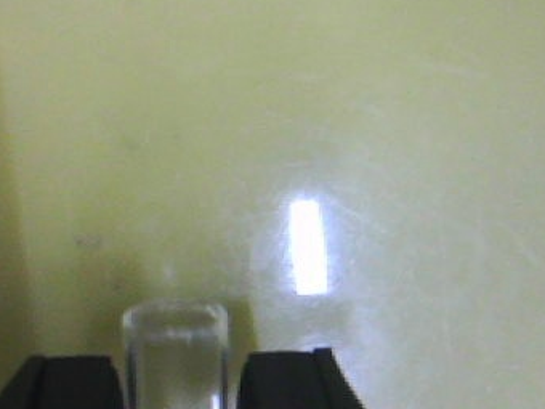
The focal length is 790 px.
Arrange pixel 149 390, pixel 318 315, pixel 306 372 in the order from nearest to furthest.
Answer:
1. pixel 306 372
2. pixel 149 390
3. pixel 318 315

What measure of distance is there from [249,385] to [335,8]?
69 mm

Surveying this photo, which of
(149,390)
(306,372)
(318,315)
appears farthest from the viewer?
(318,315)

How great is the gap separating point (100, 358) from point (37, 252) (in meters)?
0.033

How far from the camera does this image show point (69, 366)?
0.104 metres

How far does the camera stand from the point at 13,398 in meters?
0.093

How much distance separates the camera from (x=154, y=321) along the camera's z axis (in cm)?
12.5

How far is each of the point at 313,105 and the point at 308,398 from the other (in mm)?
58

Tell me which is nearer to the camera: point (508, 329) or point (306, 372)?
point (306, 372)

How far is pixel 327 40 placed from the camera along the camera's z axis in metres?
0.138

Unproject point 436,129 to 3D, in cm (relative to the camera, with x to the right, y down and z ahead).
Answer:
(2.9, -1.4, 14.7)

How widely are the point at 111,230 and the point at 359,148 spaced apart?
47 mm

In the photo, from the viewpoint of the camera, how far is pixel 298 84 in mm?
138

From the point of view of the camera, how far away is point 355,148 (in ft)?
0.475

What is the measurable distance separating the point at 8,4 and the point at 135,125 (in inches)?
1.13

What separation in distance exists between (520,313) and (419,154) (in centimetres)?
3.3

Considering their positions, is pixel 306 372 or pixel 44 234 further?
pixel 44 234

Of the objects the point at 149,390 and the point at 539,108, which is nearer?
the point at 149,390

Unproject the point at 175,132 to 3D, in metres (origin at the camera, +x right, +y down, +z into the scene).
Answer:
(-0.017, -0.012, 0.135)

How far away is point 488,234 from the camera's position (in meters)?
0.148

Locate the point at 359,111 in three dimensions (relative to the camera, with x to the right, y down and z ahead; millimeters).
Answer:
(15, -16, 140)

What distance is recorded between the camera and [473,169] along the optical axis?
14.9 centimetres

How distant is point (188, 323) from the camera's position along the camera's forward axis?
0.412 ft
